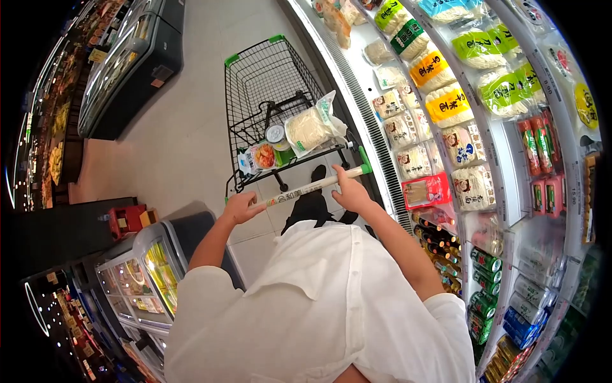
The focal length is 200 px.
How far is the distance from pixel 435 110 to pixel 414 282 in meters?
0.604

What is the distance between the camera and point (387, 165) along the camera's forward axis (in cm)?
103.8

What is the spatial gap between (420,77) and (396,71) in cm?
45.5

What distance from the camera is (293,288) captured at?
0.842ft

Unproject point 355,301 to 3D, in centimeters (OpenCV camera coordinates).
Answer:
(7.1, 14.9, 25.7)

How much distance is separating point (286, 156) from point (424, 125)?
70.7 cm

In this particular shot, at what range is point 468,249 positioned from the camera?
61.1 cm

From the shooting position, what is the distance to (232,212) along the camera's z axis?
633 mm

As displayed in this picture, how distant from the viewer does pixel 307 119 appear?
0.707 meters

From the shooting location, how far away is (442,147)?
627 mm

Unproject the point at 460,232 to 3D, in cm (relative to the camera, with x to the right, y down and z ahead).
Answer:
(65.7, 14.0, 65.0)

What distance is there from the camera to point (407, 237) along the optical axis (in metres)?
0.426

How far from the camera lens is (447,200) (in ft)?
2.838

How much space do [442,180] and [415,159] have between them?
190 millimetres

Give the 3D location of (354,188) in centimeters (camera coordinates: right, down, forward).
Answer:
(13.8, -3.5, 57.3)

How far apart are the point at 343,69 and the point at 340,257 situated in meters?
1.144

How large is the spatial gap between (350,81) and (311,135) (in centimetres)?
61.9

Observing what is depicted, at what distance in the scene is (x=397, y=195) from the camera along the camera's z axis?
1.054m
